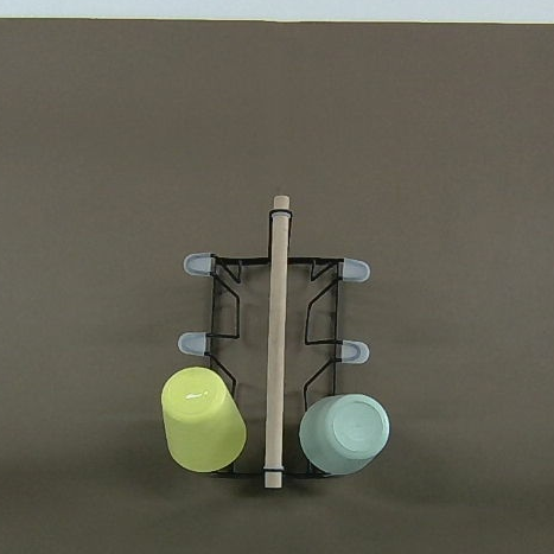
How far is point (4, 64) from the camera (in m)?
0.894
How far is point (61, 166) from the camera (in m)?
0.883
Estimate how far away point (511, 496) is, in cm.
84.2
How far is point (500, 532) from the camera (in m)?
0.841
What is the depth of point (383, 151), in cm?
88.5
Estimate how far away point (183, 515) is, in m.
0.839
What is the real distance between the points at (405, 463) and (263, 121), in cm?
39.9
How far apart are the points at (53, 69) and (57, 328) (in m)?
0.287
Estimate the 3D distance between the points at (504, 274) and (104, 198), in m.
0.439
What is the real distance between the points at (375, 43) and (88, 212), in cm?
36.6
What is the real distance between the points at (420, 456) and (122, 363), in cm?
32.7
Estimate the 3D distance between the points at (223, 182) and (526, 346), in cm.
36.9
